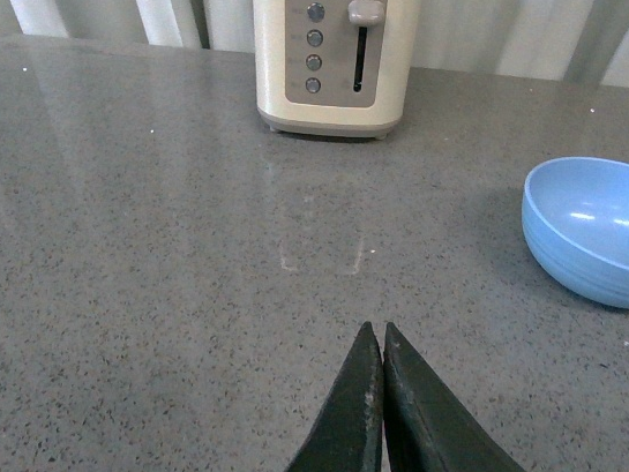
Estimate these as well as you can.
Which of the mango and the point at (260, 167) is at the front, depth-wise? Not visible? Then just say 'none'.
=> none
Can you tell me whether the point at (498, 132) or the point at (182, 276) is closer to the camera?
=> point at (182, 276)
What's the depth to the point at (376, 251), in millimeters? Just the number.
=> 371
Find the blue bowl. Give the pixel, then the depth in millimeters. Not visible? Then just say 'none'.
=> (615, 231), 357 millimetres
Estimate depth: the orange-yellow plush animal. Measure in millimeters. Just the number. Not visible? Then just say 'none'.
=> none
